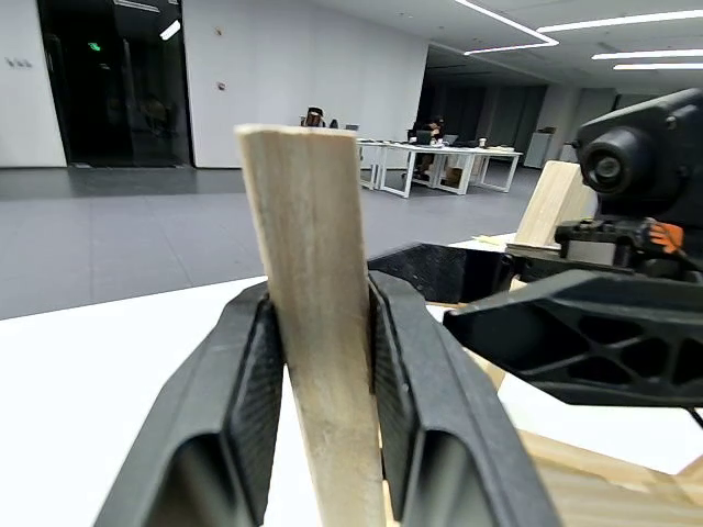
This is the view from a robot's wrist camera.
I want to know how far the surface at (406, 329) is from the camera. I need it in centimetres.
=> around 6.9 centimetres
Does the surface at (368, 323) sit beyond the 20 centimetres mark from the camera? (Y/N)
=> N
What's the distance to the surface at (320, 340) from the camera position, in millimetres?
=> around 81 millimetres
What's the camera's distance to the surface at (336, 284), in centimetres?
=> around 7.6 centimetres
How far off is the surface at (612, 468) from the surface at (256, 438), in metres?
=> around 0.309 metres
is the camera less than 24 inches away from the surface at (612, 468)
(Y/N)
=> Y
